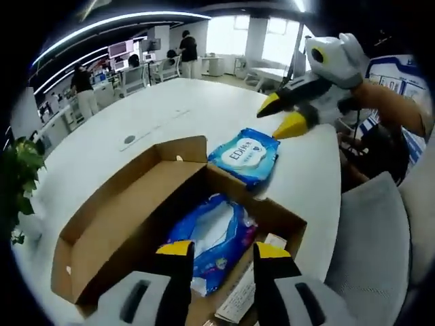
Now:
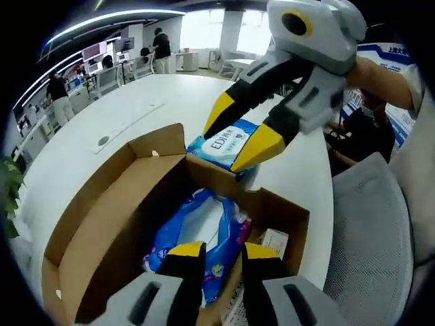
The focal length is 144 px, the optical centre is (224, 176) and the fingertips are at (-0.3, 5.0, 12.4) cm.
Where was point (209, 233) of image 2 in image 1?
[219, 232]
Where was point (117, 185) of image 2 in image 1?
[141, 182]
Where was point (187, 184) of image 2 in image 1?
[204, 188]
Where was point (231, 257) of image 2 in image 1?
[235, 254]
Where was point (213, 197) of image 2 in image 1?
[226, 202]
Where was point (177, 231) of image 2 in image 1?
[191, 228]
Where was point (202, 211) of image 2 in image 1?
[215, 213]
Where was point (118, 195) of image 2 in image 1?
[141, 192]
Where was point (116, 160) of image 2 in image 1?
[142, 160]
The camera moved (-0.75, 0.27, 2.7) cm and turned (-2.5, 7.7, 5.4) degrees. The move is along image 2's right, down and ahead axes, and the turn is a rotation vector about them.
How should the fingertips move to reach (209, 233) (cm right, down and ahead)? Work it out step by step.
Same point in image 1: (219, 232)
Lens distortion: small
Corrected for the turn = (219, 232) rotated by (2.5, -7.7, -5.4) degrees = (205, 227)
Parallax in y = 227 - 233 = -6 px, too small to triangulate
Estimated depth ≈ 14.4 cm
Right of the camera ≈ -1.6 cm
Down from the camera ≈ 6.1 cm
Offset = (right, down, depth) - fingertips = (-1.6, 6.1, 14.4) - (-0.3, 5.0, 12.4) = (-1.3, 1.1, 2.0) cm
Would closing now pinch that exact spot? no
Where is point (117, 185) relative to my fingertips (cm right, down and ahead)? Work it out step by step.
Same point in image 1: (141, 182)
Lens distortion: too large to triangulate
Estimated depth ≈ 18.0 cm
Right of the camera ≈ -16.8 cm
Down from the camera ≈ 1.3 cm
Offset = (right, down, depth) - fingertips = (-16.8, 1.3, 18.0) - (-0.3, 5.0, 12.4) = (-16.5, -3.7, 5.6) cm
Would closing now pinch that exact spot? no
